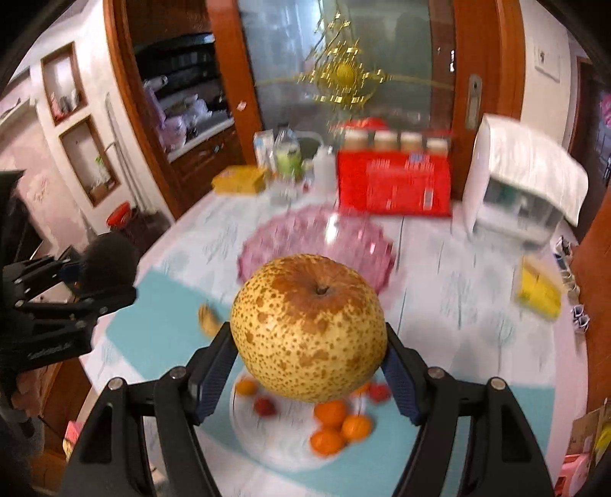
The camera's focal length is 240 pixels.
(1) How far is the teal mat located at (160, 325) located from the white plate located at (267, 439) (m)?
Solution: Roughly 0.31 m.
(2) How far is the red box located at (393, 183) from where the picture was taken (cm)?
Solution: Roughly 48 cm.
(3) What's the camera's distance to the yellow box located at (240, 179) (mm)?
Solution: Roughly 675 mm.
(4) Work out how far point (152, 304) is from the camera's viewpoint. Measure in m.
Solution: Roughly 0.45 m.
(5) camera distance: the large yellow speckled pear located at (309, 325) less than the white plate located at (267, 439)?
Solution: Yes.
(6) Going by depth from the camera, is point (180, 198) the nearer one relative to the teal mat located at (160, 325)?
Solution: No.
